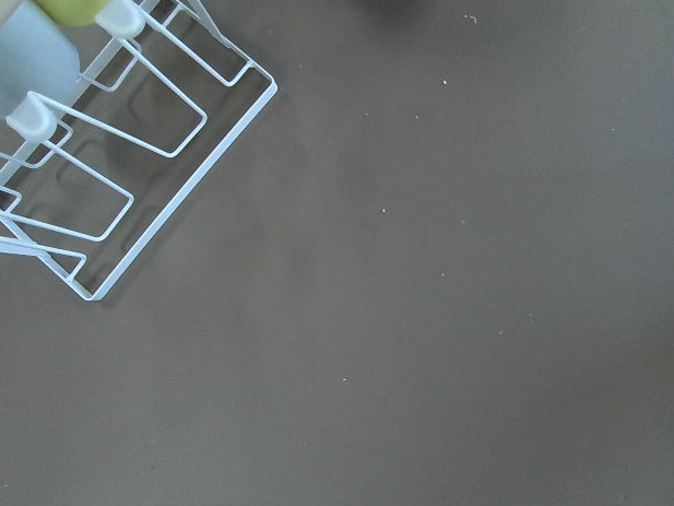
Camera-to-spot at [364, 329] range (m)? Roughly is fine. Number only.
0.39
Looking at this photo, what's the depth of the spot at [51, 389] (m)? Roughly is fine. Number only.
0.41
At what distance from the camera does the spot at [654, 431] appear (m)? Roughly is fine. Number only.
0.36
